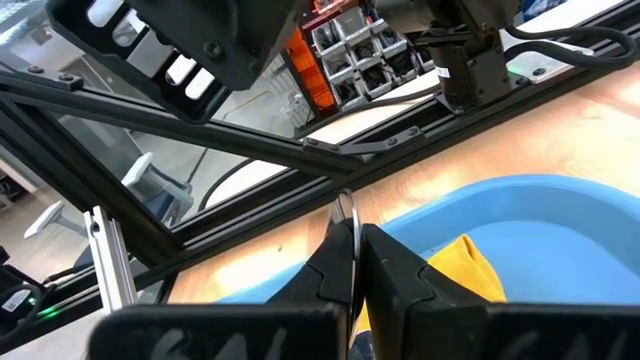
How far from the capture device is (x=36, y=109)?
0.258 m

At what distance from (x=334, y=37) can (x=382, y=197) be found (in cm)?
172.6

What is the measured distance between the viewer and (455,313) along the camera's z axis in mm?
43

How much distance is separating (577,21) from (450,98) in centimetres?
17.6

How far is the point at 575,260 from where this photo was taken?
16.7 centimetres

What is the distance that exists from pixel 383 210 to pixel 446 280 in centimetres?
21.0

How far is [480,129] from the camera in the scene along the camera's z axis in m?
0.287

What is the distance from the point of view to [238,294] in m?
0.241

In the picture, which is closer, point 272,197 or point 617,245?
point 617,245

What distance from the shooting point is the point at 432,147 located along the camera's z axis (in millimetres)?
295

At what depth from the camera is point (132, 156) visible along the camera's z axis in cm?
168.9

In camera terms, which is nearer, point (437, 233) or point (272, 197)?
point (437, 233)

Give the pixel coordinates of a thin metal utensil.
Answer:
[344,216]

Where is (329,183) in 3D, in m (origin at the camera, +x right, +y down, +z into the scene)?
(0.008, 0.001, 0.309)

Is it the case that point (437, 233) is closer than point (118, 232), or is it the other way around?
point (437, 233)

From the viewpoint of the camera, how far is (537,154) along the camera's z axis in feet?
0.784

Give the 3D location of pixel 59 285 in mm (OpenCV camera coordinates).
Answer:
(-354, 140, 432)

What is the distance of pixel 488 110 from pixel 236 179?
1.048ft
